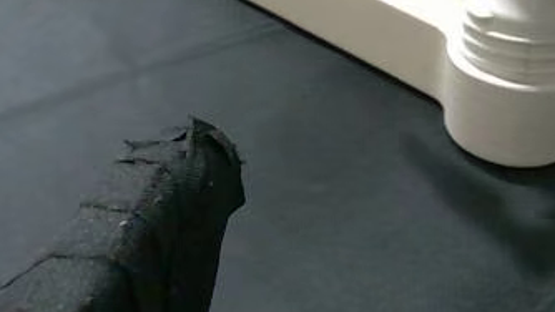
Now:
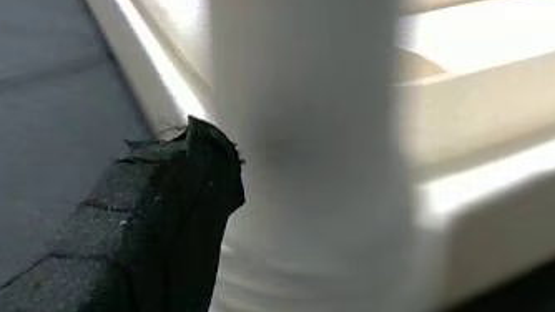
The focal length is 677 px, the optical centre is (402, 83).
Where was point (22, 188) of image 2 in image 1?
[0, 229]
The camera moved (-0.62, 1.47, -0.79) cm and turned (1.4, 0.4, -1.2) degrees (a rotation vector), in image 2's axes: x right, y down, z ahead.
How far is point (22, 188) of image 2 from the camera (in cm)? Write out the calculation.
Same point in image 1: (0, 229)
Lens distortion: small
Corrected for the turn = (0, 229) rotated by (-1.4, -0.4, 1.2) degrees = (-12, 238)
Shift in y = 238 - 188 = 50 px
Pixels from centre = 238 - 83 = 155 px
Depth = (focal length * move down - pixels from centre * move ahead) / shift = (677 * 1.47 - 155 * (-0.79)) / 50 = (995.19 - (-122.45)) / 50 = 1117.64 / 50 = 22.4 cm
